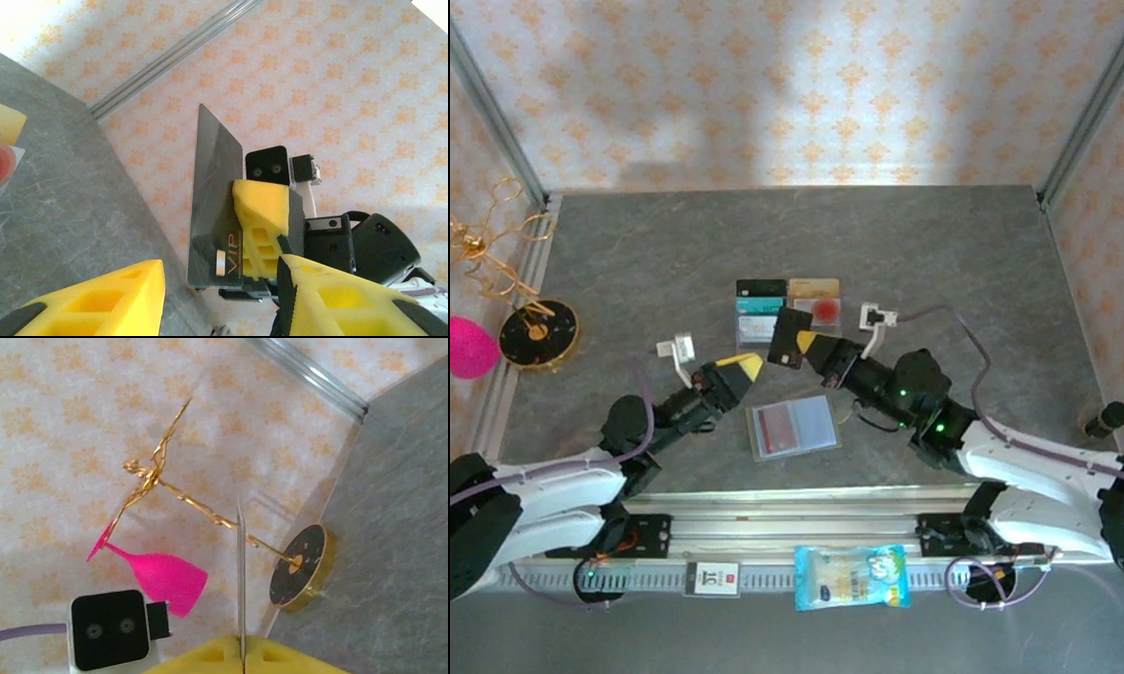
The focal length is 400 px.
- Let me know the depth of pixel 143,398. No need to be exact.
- Approximately 74 cm.
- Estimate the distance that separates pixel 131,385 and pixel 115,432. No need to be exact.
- Approximately 10 cm.
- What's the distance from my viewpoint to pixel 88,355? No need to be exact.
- Approximately 72 cm.
